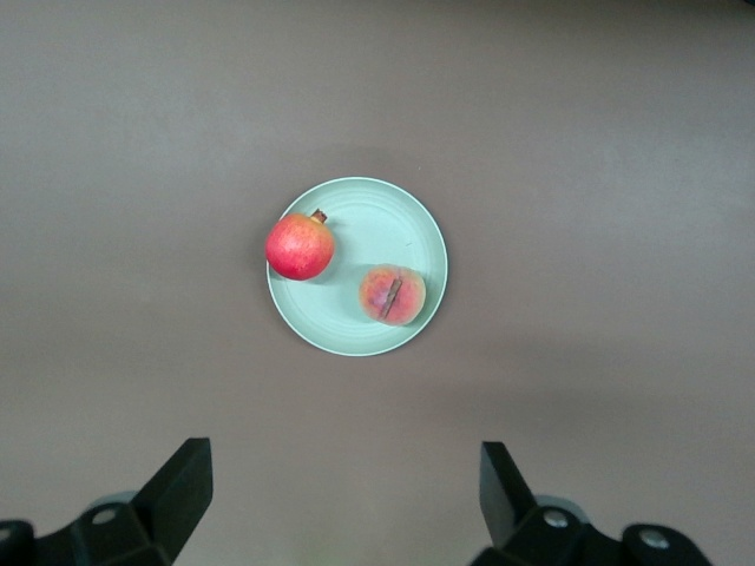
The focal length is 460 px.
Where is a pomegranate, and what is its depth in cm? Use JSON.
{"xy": [300, 247], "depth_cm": 52.6}
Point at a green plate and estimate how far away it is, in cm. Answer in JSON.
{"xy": [379, 223], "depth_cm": 58.5}
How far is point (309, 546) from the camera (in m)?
0.66
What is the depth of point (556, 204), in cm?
58.7
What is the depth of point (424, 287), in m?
0.55
